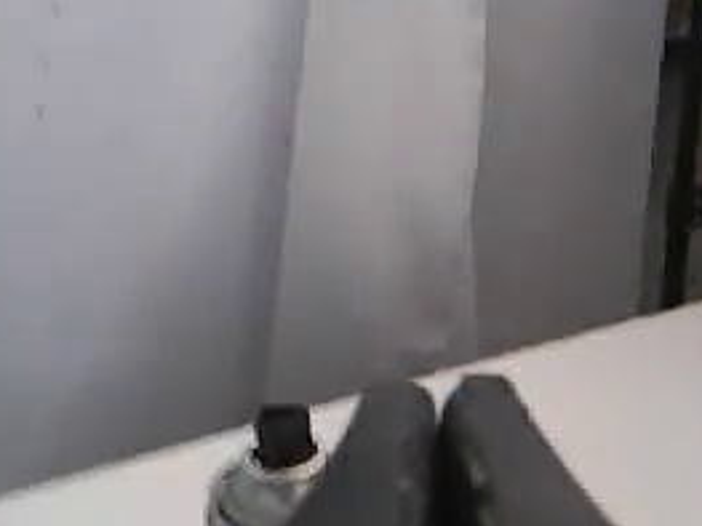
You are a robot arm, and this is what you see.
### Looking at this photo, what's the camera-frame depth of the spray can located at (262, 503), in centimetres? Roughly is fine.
roughly 50 centimetres

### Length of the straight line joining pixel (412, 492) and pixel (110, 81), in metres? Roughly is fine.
roughly 0.79 metres

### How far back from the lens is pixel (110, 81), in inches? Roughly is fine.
roughly 34 inches

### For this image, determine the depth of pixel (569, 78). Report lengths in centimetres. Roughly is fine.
roughly 109 centimetres

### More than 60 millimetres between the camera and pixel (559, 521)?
yes

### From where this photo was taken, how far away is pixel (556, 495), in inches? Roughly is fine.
roughly 4 inches

